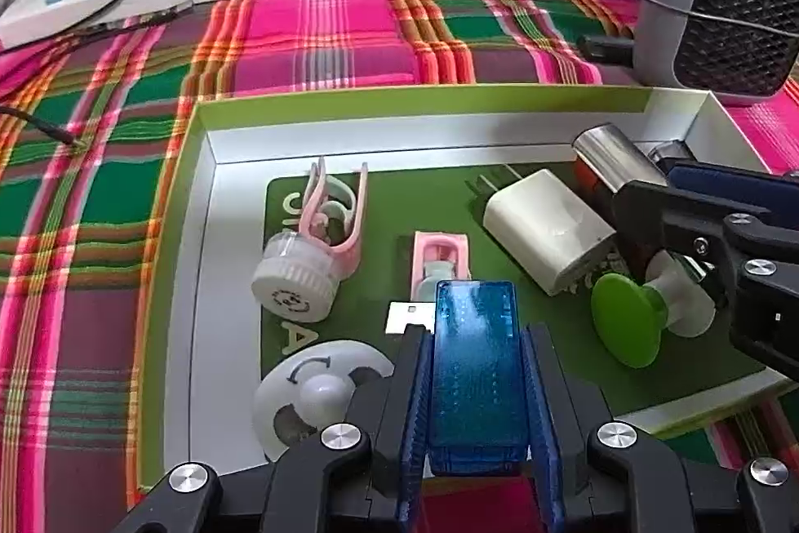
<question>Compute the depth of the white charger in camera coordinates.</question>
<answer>approximately 17.9 cm</answer>
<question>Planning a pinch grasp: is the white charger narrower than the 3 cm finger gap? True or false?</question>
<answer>false</answer>
